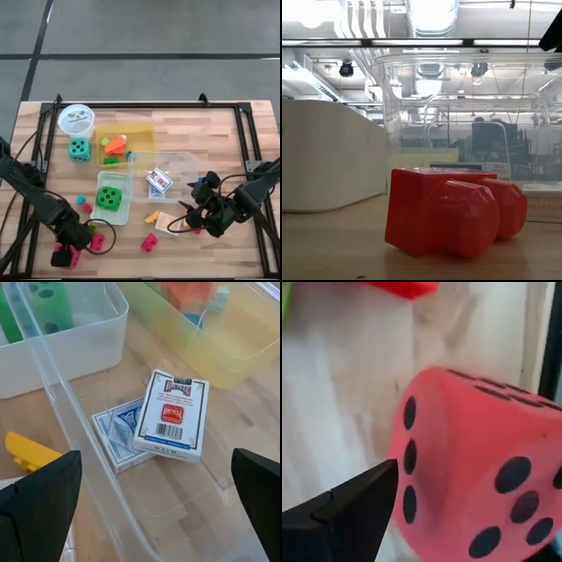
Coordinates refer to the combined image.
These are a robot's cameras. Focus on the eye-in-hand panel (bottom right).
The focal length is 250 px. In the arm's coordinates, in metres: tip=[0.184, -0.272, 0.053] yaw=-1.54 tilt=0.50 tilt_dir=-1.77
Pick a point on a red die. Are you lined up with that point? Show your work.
Red die: pixel (487, 469)
Going straight down, the gripper lands at: (481, 468)
Offset right in the image ≈ -0.010 m (measured in the arm's xy plane; from this camera angle, the point appears right of the landing spot)
Offset up in the image ≈ 0.014 m
Image right, in the arm's axes = (cos(yaw), sin(yaw)) = (cos(-1.54), sin(-1.54)) = (0.031, -1.000)
Image up, in the arm's axes = (-sin(yaw), cos(yaw)) = (1.000, 0.031)
Move = offset right * image right + offset up * image up = -0.010 * (0.031, -1.000) + 0.014 * (1.000, 0.031) = (0.014, 0.010) m
Goal = tip + move = (0.184, -0.272) + (0.014, 0.010) = (0.198, -0.262) m
Length of the move = sqrt(0.014^2 + 0.010^2) = 0.017 m
Lined up (within 0.02 m)? 0.017 < 0.02, so yes
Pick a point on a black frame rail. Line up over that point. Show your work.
Black frame rail: pixel (554, 328)
Going straight down, the gripper lands at: (481, 468)
Offset right in the image ≈ 0.097 m
Offset up in the image ≈ 0.047 m
Image right, in the arm's axes = (cos(yaw), sin(yaw)) = (cos(-1.54), sin(-1.54)) = (0.031, -1.000)
Image up, in the arm's axes = (-sin(yaw), cos(yaw)) = (1.000, 0.031)
Move = offset right * image right + offset up * image up = 0.097 * (0.031, -1.000) + 0.047 * (1.000, 0.031) = (0.050, -0.096) m
Goal = tip + move = (0.184, -0.272) + (0.050, -0.096) = (0.234, -0.368) m
Length of the move = sqrt(0.050^2 + (-0.096)^2) = 0.108 m
Lined up before the move (within 0.02 m)? 0.108 >= 0.02, so no
